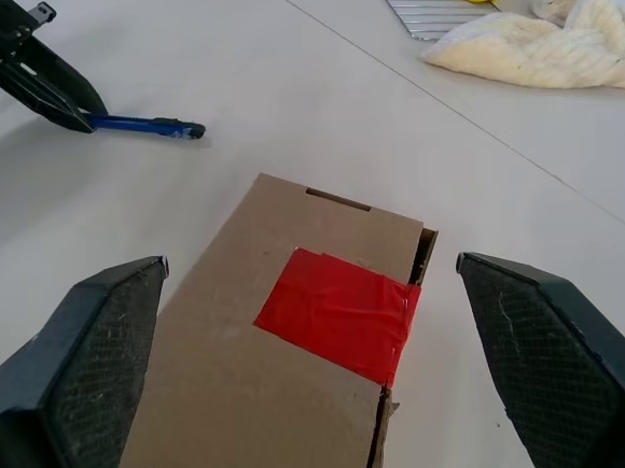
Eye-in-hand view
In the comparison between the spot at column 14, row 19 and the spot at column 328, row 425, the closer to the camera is the spot at column 328, row 425.
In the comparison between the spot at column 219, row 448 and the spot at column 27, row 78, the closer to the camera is the spot at column 219, row 448.
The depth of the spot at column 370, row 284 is 177 millimetres.
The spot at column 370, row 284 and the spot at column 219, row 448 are 84 millimetres apart.
